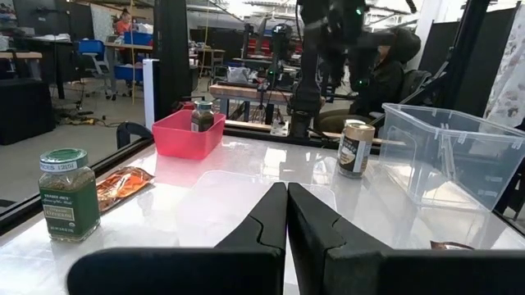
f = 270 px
<question>Work out how far the green-lidded jar is from the camera's viewpoint.</question>
<answer>Looks like 301 millimetres.</answer>
<question>Need to know how long the green-lidded jar is before moving on.</question>
<answer>That's around 113 millimetres.</answer>
<question>I want to know how far the orange packet is from the camera.</question>
<answer>Its depth is about 441 millimetres.</answer>
